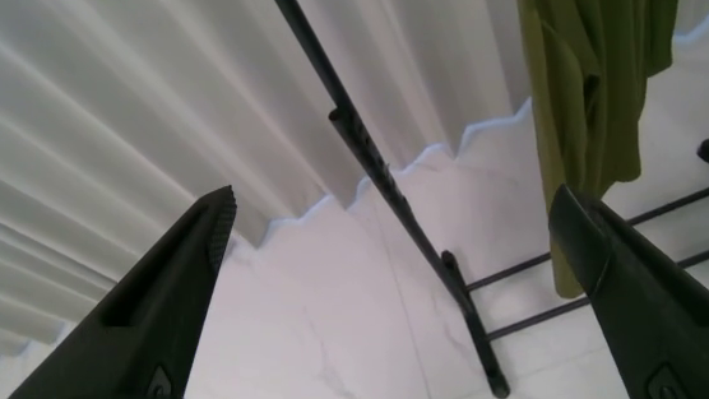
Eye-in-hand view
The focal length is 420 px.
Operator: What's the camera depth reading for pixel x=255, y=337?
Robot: 1.34 metres
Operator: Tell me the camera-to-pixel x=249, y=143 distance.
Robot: 1.31 metres
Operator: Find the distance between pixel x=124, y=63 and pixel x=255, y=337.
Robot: 0.88 metres
